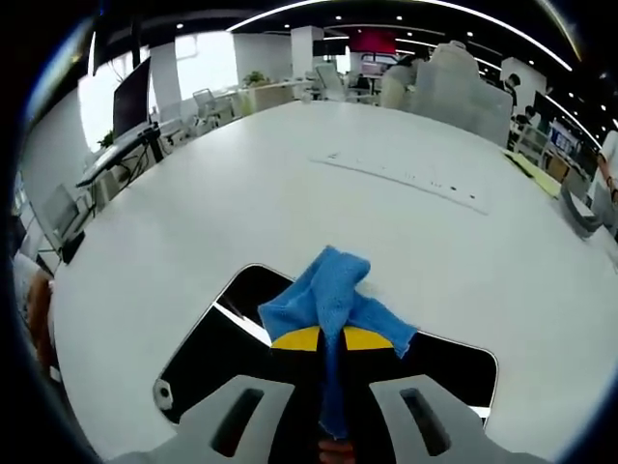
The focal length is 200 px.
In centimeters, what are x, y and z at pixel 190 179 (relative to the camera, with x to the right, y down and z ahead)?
(-24.0, -10.7, 30.3)

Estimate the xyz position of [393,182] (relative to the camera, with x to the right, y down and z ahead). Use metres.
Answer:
(0.098, -0.077, 0.264)

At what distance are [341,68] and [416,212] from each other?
6.06m

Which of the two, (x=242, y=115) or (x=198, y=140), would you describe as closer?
(x=198, y=140)

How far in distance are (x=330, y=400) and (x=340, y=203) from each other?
195mm

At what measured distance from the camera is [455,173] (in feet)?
0.97

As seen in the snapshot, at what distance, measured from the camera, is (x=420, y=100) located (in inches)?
24.93

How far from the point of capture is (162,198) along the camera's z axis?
0.27 metres

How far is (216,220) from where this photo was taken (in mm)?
218

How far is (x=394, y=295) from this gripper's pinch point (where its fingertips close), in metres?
0.05

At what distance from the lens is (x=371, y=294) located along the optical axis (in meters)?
0.15

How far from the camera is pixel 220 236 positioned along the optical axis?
19.9cm

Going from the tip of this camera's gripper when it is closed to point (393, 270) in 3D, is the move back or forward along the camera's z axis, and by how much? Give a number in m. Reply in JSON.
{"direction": "forward", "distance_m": 0.038}

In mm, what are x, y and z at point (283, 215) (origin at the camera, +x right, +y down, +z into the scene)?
(-43, -25, 219)

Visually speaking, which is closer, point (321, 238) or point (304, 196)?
point (321, 238)

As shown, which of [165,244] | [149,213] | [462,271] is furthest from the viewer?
[149,213]

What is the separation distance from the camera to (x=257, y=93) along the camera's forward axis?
8.872 ft

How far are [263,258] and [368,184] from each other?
167 mm

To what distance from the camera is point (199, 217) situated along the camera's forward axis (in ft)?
0.73

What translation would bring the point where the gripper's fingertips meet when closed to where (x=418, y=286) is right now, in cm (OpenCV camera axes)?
(6.9, -1.5, 2.6)

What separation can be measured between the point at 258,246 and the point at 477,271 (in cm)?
21.9

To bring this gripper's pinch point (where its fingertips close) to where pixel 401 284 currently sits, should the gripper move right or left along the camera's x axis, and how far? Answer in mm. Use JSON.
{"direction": "right", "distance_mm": 53}

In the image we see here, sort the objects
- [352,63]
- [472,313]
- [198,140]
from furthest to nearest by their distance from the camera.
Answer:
[352,63]
[198,140]
[472,313]

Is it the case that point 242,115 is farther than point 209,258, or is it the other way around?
point 242,115

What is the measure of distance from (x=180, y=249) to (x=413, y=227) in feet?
0.84

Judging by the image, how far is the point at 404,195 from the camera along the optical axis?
24.2 cm

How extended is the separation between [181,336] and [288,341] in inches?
4.27
